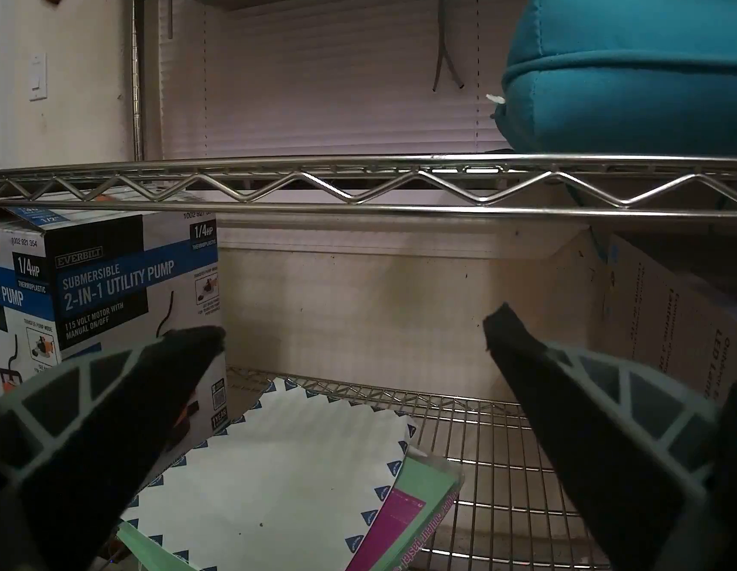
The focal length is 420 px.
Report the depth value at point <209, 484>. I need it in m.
0.448m
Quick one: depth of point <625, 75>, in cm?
15.7cm
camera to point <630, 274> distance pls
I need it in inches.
19.3in
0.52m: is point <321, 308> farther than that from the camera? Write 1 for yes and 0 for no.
1
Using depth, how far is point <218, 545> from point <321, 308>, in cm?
48.2cm
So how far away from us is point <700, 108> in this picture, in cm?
15.3cm
